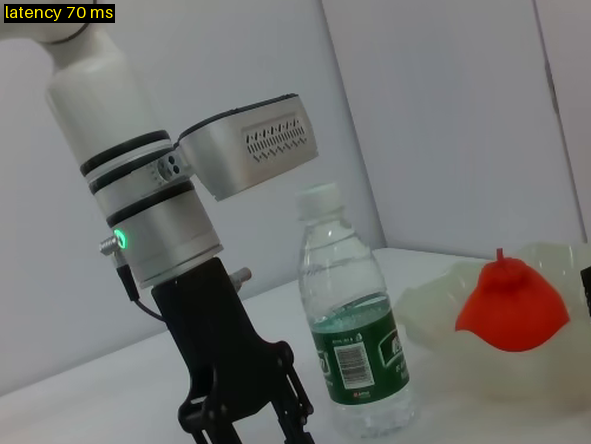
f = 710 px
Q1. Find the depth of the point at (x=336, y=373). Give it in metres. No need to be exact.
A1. 0.49m

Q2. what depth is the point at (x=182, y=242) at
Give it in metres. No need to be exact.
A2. 0.40m

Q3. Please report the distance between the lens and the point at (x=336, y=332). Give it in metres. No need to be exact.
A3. 0.48m

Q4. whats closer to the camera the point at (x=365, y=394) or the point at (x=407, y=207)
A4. The point at (x=365, y=394)

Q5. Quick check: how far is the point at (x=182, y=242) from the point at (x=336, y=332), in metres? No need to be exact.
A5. 0.14m

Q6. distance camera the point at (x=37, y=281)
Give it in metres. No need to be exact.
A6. 0.88m

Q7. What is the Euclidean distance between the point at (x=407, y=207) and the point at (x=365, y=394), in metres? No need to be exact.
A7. 0.52m

